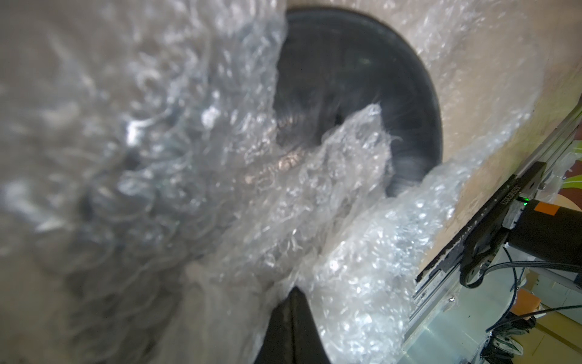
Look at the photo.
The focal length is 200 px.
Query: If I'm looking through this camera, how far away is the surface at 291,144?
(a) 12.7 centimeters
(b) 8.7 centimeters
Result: (b)
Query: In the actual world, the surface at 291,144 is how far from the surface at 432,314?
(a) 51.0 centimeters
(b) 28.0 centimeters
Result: (b)
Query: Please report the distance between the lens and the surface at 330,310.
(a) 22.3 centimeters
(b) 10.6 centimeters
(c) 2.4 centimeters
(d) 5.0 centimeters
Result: (b)
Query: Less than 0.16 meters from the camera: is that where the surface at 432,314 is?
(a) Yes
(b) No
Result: (b)
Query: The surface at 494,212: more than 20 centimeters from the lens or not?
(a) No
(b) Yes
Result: (b)
